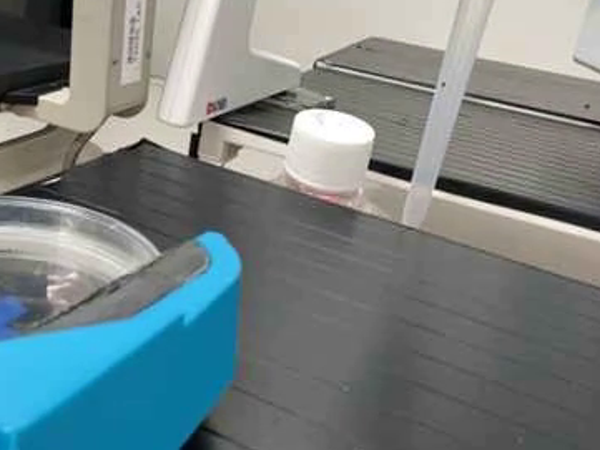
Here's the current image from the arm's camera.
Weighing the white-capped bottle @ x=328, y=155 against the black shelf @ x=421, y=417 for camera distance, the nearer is the black shelf.
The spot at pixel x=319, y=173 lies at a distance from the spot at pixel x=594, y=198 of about 16.5 cm.
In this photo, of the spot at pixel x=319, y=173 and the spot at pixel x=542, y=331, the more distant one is the spot at pixel x=319, y=173.
